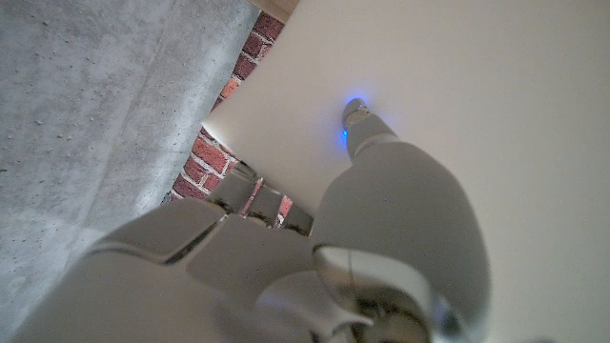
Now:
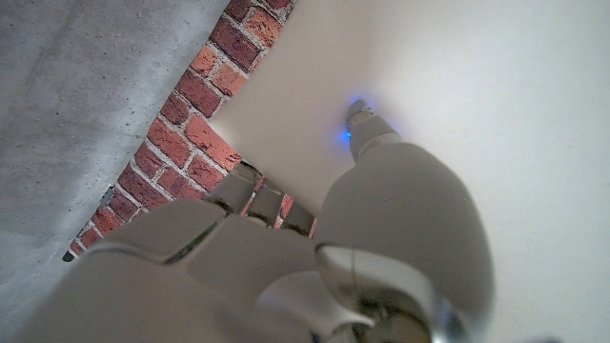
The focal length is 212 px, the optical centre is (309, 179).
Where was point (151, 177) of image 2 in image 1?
[198, 182]
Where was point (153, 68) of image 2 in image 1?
[192, 98]
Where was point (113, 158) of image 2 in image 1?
[166, 171]
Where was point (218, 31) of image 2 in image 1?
[240, 66]
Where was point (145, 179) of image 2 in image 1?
[193, 184]
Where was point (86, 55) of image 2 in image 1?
[153, 100]
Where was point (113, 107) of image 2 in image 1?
[167, 132]
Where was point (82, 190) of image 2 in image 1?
[146, 197]
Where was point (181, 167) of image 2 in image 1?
[220, 172]
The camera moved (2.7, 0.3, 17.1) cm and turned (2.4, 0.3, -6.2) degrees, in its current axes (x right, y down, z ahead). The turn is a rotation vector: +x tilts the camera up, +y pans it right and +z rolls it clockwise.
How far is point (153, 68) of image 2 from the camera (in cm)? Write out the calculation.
Match in image 1: (192, 98)
Lens distortion: small, but non-square pixels can throw off triangulation
Depth by eye ≈ 52.6 cm
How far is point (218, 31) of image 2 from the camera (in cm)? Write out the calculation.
Match in image 1: (240, 66)
Lens distortion: small, but non-square pixels can throw off triangulation
Depth by eye ≈ 48.9 cm
